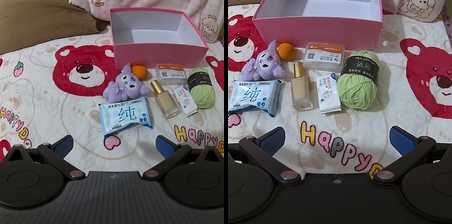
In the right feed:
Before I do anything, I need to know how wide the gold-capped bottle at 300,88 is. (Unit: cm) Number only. 3.9
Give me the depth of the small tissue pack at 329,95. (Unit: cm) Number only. 32.6
